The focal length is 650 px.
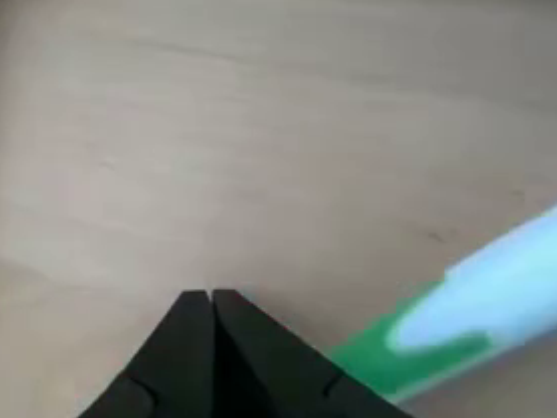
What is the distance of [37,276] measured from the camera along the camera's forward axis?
0.12 metres

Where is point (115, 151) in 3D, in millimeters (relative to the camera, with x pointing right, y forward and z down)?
(-31, 122, -11)

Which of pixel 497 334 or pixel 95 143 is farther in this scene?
pixel 95 143

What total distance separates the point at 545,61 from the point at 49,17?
0.291ft

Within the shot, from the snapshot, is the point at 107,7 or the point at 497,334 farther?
the point at 107,7

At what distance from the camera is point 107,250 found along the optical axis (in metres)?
0.12

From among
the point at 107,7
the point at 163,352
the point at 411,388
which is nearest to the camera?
the point at 163,352

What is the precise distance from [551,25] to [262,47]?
0.04m

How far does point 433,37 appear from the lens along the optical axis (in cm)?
10.9

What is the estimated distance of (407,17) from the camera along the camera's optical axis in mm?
110

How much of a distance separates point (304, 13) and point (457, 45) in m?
0.03

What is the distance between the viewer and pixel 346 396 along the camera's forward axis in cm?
7.2

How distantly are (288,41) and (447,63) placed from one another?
0.03 meters

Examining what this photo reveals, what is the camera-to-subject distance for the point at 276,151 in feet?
0.38

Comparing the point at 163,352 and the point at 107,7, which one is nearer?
the point at 163,352

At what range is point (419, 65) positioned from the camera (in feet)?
0.36

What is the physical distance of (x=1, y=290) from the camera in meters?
0.13

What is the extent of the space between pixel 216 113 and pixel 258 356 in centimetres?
5.2

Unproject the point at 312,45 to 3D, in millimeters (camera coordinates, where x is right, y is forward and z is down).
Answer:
(5, 113, -28)

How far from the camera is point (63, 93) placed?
0.12m

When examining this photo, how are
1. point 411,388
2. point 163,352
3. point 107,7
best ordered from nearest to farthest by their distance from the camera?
point 163,352
point 411,388
point 107,7

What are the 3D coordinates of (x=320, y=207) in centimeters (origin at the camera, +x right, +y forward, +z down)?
(0.6, 11.3, 0.0)

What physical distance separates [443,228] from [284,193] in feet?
0.08
